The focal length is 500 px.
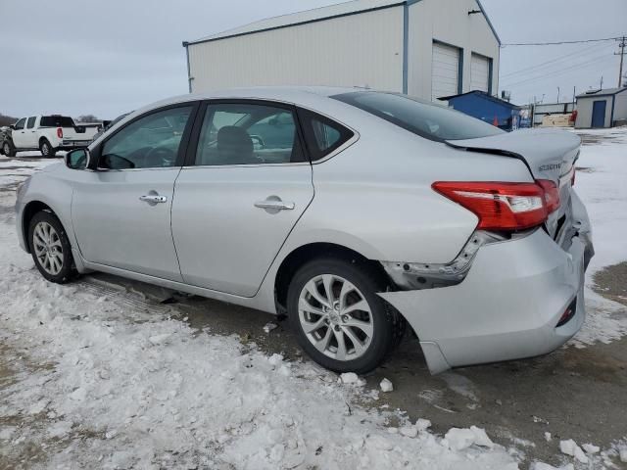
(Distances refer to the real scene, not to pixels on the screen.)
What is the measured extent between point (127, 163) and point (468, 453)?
9.56 ft

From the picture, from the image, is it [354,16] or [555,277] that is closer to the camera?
[555,277]

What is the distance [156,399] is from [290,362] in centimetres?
78

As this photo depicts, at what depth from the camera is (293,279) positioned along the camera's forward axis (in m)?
2.83

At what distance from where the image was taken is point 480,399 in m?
2.58

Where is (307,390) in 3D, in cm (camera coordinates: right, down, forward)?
(-3, 82, 266)

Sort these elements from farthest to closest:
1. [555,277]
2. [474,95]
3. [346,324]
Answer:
[474,95]
[346,324]
[555,277]

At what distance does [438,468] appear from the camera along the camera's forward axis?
6.74 feet

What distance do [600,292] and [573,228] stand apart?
159 cm

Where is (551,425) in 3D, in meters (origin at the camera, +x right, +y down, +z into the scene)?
(1.11, 0.89, 2.35)

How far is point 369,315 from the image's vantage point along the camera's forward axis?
258 centimetres

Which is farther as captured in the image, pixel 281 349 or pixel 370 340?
pixel 281 349

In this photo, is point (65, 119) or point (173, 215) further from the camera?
point (65, 119)

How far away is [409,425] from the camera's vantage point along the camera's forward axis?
236 cm

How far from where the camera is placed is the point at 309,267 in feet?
8.98

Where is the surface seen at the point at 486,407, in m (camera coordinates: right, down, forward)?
(0.86, 0.86, 2.50)

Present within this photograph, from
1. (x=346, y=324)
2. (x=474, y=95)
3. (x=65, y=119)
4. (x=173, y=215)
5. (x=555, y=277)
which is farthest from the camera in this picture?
(x=65, y=119)

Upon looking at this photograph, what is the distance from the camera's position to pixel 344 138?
2672 mm

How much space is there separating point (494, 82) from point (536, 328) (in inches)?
1034

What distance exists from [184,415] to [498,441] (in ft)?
4.81

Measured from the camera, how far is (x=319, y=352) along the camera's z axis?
2824 millimetres

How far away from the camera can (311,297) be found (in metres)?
2.80

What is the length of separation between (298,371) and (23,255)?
3873 millimetres
